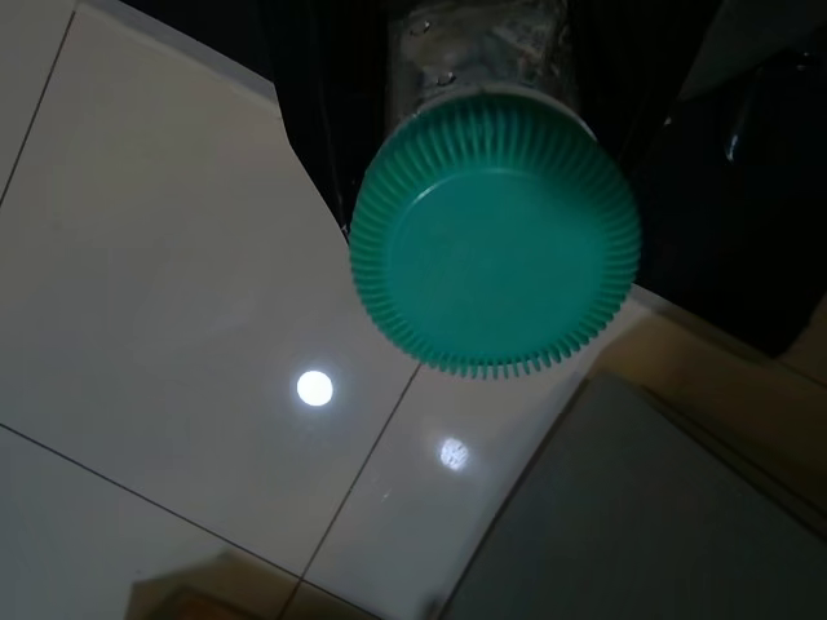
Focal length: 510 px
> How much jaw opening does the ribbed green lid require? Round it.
4 centimetres.
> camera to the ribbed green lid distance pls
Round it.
6 centimetres.
